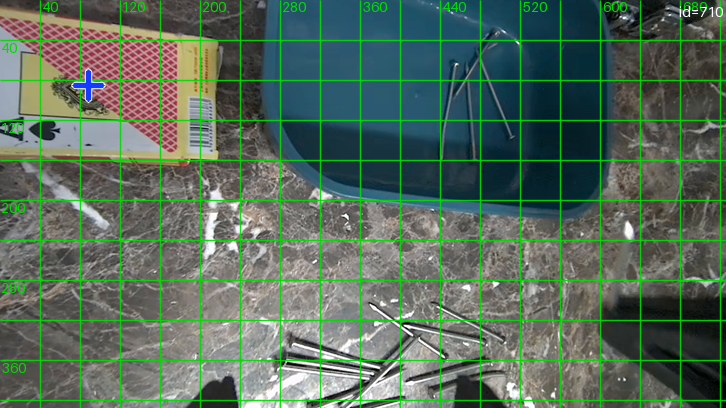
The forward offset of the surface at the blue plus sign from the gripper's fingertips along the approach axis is 12 cm.
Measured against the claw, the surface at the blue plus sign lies left.
